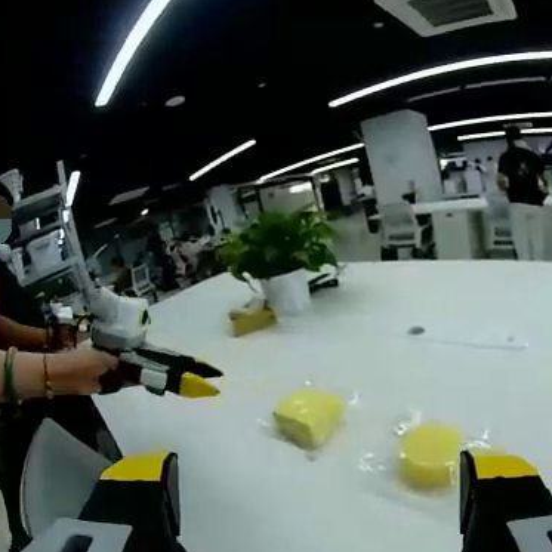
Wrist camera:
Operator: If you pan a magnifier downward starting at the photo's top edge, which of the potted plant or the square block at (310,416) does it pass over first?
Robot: the potted plant
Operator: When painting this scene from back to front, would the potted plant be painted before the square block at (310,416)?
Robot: yes
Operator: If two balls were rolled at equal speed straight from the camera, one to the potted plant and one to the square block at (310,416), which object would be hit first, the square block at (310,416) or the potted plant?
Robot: the square block
